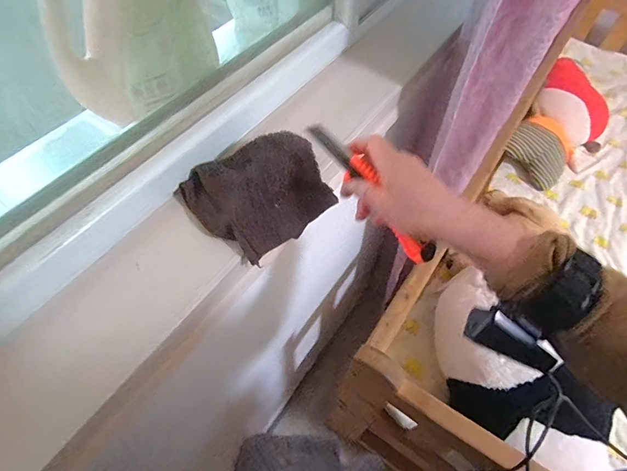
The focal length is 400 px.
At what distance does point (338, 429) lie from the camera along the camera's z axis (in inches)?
45.89

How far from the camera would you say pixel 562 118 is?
126.4cm

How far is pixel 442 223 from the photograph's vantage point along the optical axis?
329mm

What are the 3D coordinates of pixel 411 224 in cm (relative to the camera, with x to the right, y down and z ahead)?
(8.4, -1.0, 34.0)

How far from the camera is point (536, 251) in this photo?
30.1 centimetres

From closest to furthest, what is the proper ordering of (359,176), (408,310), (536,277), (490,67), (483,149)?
(536,277)
(359,176)
(490,67)
(483,149)
(408,310)

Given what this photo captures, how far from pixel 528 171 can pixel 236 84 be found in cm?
99.9

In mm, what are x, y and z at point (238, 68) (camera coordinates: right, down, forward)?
(-105, -234, 557)

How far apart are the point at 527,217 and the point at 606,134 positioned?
2.018 feet

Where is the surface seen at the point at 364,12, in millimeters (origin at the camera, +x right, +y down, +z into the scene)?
(82, -356, 634)

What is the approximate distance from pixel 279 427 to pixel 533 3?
3.555ft

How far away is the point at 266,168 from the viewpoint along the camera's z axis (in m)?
0.425

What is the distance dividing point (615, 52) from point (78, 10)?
1876 millimetres

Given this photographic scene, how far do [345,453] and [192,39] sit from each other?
109.0 cm

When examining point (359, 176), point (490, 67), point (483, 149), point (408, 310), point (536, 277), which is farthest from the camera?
point (408, 310)

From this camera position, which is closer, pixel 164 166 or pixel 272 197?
pixel 272 197

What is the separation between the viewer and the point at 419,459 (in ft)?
2.795

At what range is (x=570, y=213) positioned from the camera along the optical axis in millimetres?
1157

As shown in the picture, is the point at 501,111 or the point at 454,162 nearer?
the point at 501,111

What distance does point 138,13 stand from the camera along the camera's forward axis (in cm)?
41.4

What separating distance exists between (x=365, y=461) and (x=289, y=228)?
94.5 cm

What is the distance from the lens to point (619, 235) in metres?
1.111
